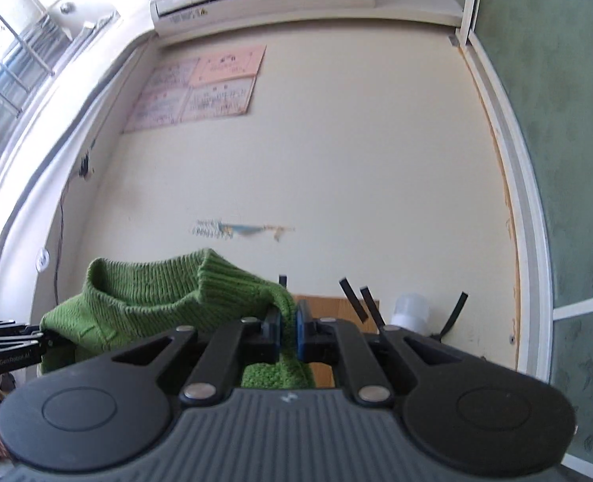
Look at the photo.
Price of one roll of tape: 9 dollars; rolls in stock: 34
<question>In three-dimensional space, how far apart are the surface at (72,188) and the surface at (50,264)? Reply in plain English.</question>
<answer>Around 0.244 m.</answer>
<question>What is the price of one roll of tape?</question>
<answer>One roll of tape costs 9 dollars.</answer>
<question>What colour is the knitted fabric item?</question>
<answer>The knitted item is green.</answer>
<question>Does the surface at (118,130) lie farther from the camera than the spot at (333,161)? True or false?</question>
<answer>True.</answer>
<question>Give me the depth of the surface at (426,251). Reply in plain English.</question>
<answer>0.539 m or so.</answer>
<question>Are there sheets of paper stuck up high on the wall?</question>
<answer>Yes, there are.</answer>
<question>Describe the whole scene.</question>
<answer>A black gripper fills the bottom of the view, with a green knitted garment behind it on the left. Beyond that is a tall pale wall with pinkish papers near the top and a small torn, marked patch lower down. A greenish panel with a white frame runs along the right side.</answer>
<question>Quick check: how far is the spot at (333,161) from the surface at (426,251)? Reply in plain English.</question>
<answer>0.293 m</answer>
